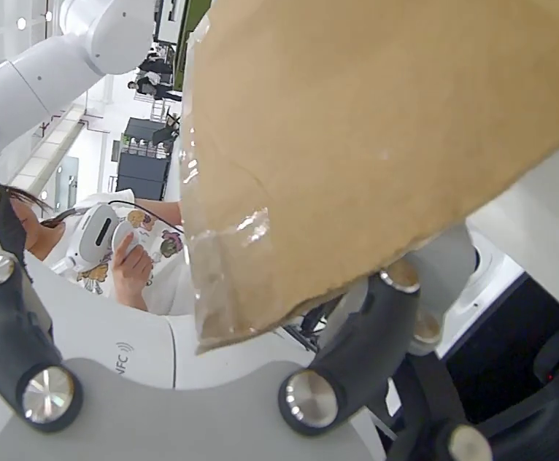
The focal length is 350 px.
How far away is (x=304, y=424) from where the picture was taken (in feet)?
0.204

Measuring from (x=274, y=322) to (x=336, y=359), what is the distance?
0.030 metres

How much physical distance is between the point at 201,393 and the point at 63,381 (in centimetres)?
2.4

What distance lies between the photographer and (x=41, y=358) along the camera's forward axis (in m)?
0.063

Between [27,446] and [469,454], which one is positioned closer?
[27,446]

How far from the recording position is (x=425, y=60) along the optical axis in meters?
0.092

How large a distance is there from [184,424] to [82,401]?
0.70 inches

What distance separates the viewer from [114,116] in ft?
17.491

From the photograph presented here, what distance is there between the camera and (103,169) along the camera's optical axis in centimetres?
550.2

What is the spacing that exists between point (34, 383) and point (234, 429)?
1.35 inches

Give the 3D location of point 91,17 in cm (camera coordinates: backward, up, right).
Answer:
(-35.8, 26.5, -23.3)

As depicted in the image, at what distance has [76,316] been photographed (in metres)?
0.251

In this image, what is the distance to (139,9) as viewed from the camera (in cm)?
37.3

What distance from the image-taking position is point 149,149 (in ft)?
14.984

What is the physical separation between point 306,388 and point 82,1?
1.670 ft

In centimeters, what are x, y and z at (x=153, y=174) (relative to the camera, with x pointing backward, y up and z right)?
(-448.1, 72.1, -170.8)

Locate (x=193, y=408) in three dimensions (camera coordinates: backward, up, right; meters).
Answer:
(-0.062, -0.030, -0.015)

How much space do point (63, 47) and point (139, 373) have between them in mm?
394

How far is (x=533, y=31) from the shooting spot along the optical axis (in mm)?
72
